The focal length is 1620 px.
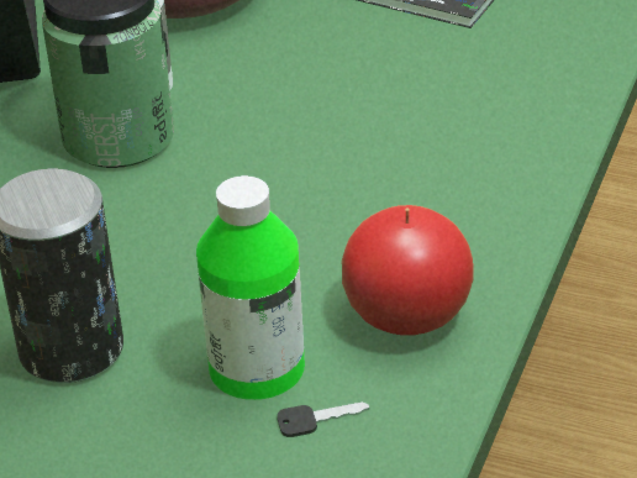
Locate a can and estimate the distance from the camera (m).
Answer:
(57, 274), 0.950 m

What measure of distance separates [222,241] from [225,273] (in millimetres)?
19

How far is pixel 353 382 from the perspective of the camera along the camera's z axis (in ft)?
3.281

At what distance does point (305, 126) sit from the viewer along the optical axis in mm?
1215

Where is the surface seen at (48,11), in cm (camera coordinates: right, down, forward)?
(-18.4, -15.5, 111.8)

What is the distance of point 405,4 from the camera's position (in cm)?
133.5

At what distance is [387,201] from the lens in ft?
3.741

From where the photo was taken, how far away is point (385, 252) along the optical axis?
0.986 metres

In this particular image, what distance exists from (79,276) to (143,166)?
239mm

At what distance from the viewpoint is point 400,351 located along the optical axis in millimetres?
1020

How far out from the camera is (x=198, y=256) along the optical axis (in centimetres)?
94.9

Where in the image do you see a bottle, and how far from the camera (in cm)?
[251, 294], 93.8 cm

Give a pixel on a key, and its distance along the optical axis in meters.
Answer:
[310, 418], 0.973 meters

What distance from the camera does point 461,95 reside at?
1.240 meters

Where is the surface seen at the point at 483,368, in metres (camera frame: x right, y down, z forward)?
(0.103, 0.081, 1.005)
